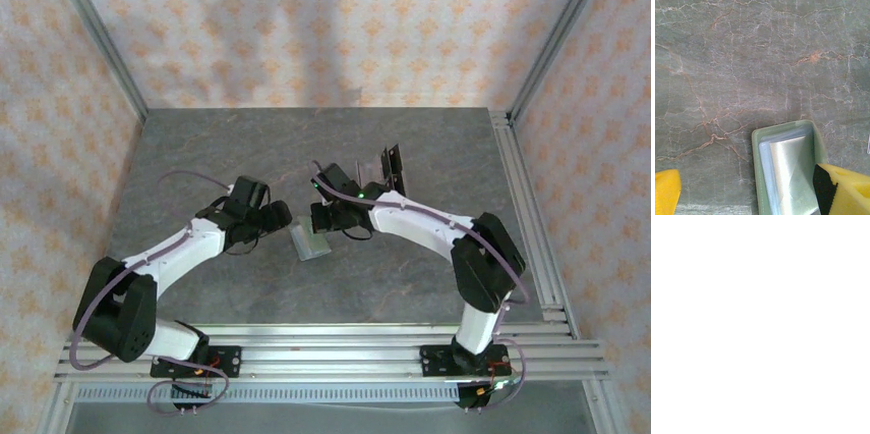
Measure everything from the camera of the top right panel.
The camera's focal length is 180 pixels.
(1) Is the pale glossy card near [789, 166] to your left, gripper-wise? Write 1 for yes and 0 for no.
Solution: 0
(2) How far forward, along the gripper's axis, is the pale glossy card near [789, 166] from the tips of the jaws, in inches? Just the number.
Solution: 2.9
